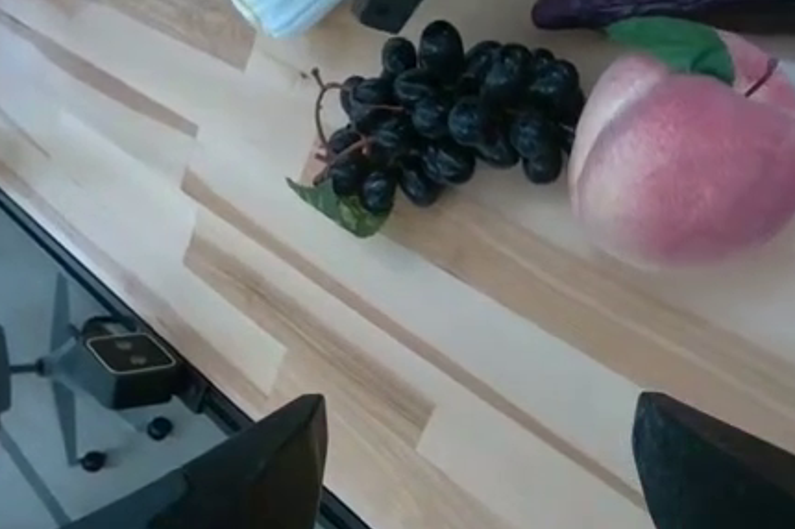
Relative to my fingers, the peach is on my right.
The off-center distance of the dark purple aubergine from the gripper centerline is 10 cm right.
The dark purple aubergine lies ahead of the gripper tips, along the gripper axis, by 14 cm.
